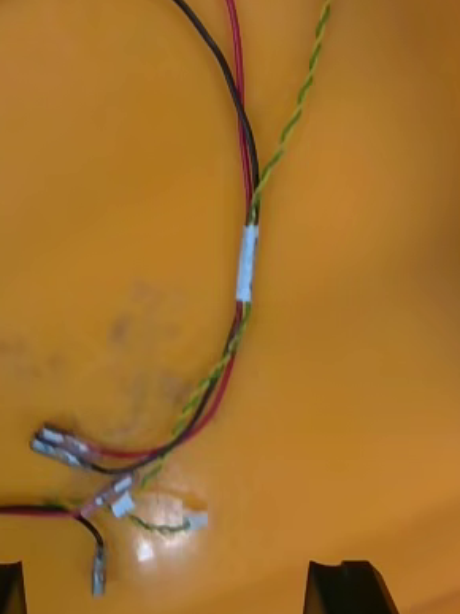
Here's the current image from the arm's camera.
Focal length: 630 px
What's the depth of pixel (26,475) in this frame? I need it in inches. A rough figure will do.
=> 8 in
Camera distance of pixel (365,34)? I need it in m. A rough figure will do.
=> 0.17 m
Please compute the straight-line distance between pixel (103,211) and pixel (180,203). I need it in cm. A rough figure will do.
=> 2 cm
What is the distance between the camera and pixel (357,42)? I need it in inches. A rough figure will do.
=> 7 in
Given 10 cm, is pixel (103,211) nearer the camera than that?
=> no
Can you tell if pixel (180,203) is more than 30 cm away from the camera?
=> no
